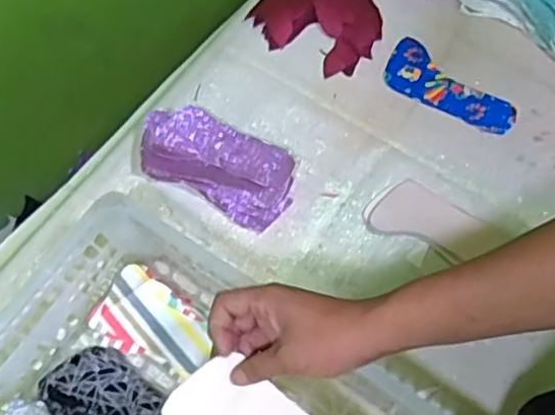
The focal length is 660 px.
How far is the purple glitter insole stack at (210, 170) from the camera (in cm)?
77.8
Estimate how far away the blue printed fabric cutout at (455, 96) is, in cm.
84.1
